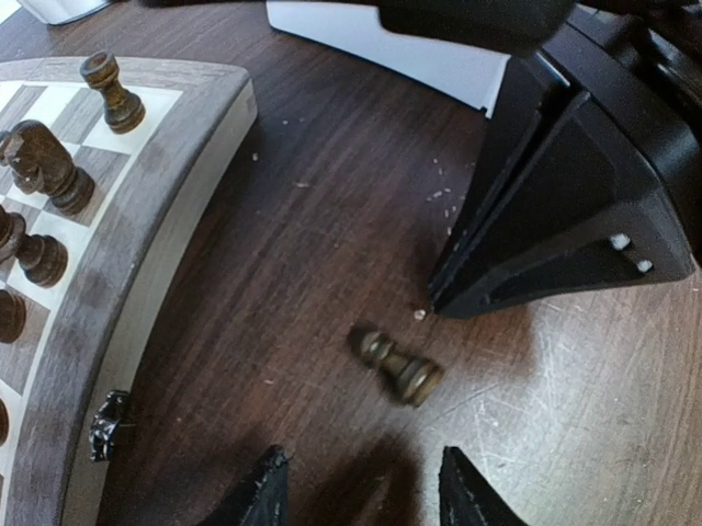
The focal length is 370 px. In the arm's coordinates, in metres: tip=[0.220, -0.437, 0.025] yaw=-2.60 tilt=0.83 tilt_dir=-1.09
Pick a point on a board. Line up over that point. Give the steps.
Board: pixel (157, 172)
Where the gripper would land: (362, 460)
Offset right in the picture ≈ -0.071 m
Offset up in the picture ≈ 0.087 m
Picture right, in the arm's axes = (cos(yaw), sin(yaw)) = (cos(-2.60), sin(-2.60)) = (-0.857, -0.516)
Picture up, in the arm's axes = (-sin(yaw), cos(yaw)) = (0.516, -0.857)
Move = offset right × picture right + offset up × picture up = -0.071 × (-0.857, -0.516) + 0.087 × (0.516, -0.857) = (0.106, -0.038) m
New position = tip + move = (0.220, -0.437) + (0.106, -0.038) = (0.326, -0.475) m
Distance to move = √(0.106² + (-0.038)²) = 0.113 m
Lined up to begin with (within 0.02 m)? 0.113 ≥ 0.02, so no
